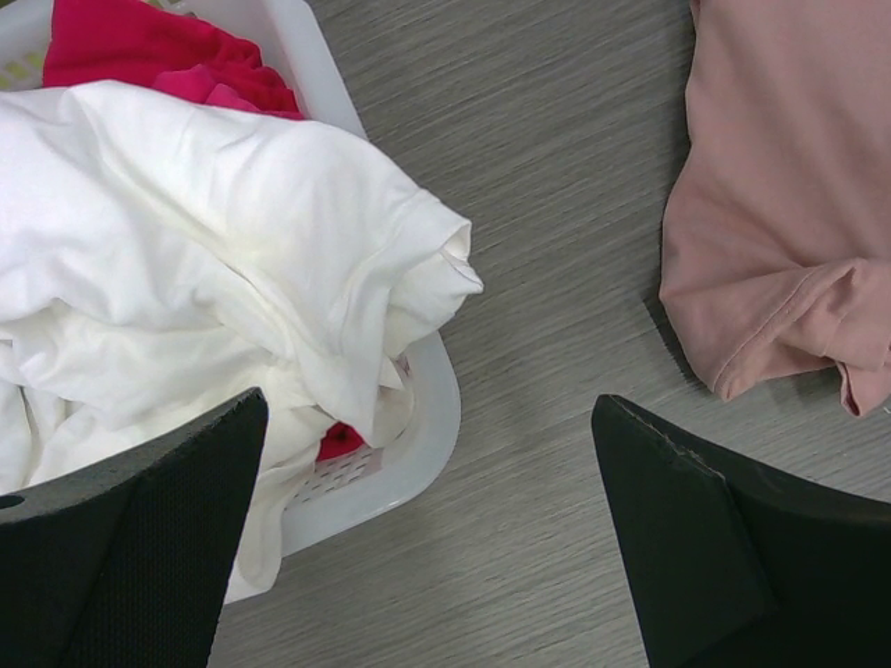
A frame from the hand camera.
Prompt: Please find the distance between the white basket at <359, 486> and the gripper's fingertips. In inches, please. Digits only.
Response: 2.7

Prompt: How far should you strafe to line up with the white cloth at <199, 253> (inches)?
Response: 3.4 left

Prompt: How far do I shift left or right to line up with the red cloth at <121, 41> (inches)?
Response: 5.6 left

